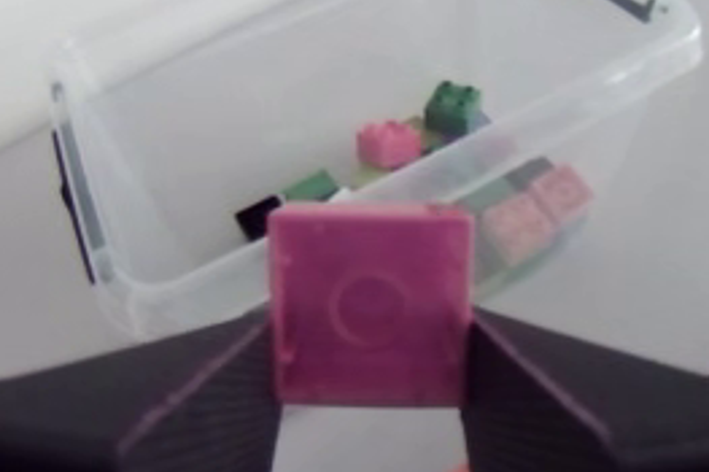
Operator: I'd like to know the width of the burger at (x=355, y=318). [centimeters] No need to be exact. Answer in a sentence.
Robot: I can't find the burger in this picture.
